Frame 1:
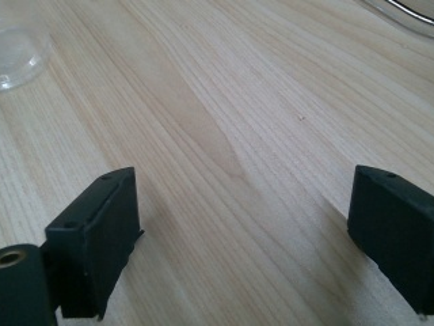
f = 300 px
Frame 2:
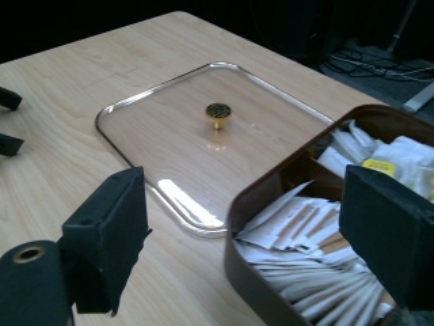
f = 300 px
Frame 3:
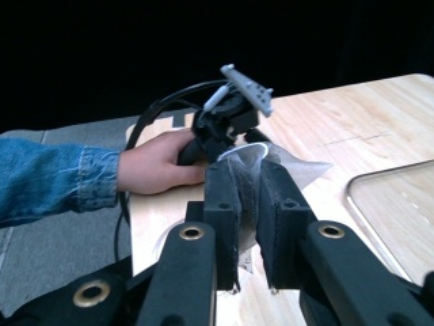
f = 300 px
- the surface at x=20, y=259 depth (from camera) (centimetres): 104.7
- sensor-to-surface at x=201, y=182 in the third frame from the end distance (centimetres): 11.1
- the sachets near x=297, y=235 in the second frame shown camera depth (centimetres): 24.1
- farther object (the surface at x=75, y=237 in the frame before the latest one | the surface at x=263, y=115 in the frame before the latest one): surface at x=263, y=115 in the frame before the latest one
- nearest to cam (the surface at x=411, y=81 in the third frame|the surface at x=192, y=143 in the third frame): surface at x=192, y=143 in the third frame
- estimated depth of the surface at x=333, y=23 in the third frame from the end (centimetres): 15.7
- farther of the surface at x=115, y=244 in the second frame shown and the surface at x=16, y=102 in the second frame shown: surface at x=16, y=102 in the second frame shown
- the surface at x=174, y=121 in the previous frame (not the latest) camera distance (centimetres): 39.2
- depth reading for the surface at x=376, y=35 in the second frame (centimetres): 200.5
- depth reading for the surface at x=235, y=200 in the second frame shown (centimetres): 22.7
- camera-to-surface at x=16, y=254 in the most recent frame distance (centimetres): 106.0
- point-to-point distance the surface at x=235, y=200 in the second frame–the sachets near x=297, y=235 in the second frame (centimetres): 6.2
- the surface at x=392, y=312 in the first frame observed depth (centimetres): 8.8
